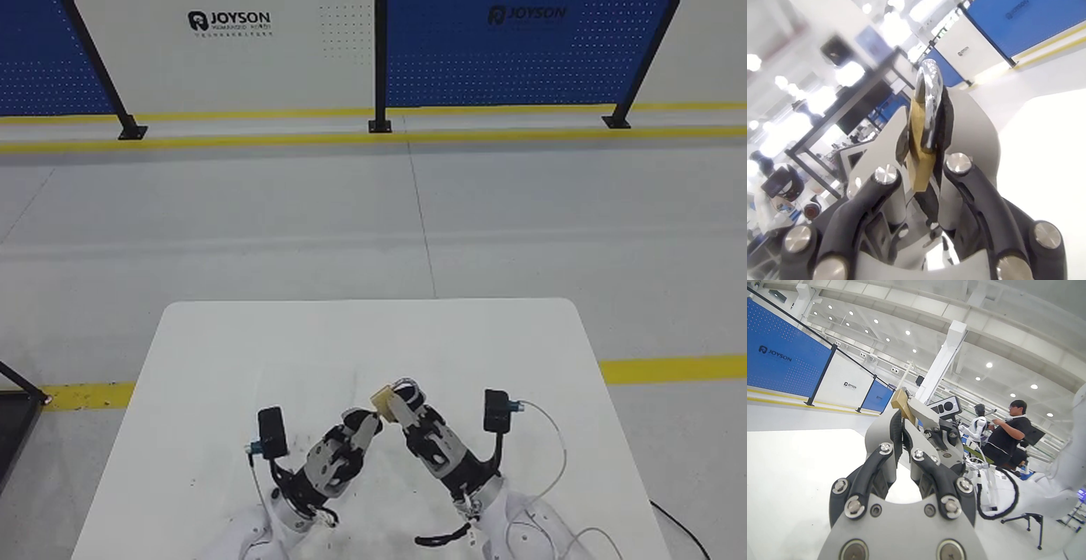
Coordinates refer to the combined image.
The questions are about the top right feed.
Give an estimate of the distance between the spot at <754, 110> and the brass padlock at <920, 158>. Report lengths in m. The spot at <754, 110> and the brass padlock at <920, 158> sit about 5.59 m from each other.
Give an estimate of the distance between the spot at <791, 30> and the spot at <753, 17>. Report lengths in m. The spot at <791, 30> and the spot at <753, 17> sit about 0.75 m from each other.
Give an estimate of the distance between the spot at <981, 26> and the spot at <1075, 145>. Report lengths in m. The spot at <981, 26> and the spot at <1075, 145> sit about 3.11 m from each other.
